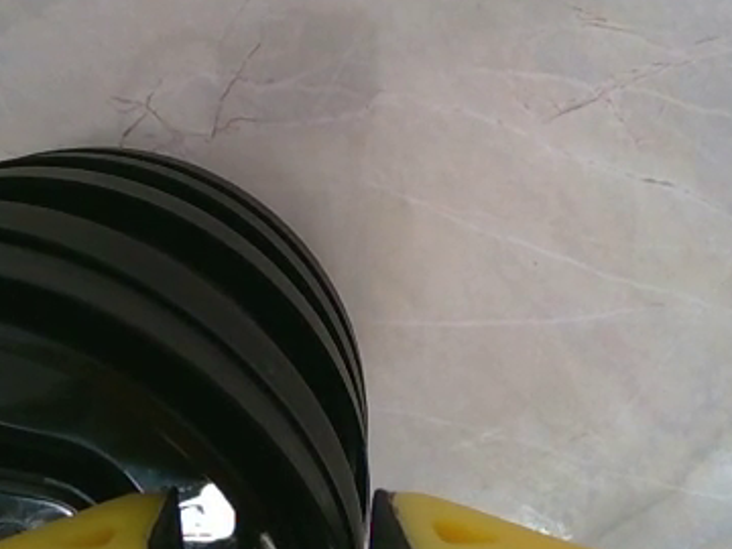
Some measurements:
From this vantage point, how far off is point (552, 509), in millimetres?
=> Point (552, 509) sits about 170 mm away.
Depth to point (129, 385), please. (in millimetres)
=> Its depth is about 73 mm.
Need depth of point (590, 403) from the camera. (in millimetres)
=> Close to 165 mm.
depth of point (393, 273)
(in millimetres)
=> The camera is 155 mm from point (393, 273).
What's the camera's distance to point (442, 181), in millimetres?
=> Point (442, 181) sits about 151 mm away.
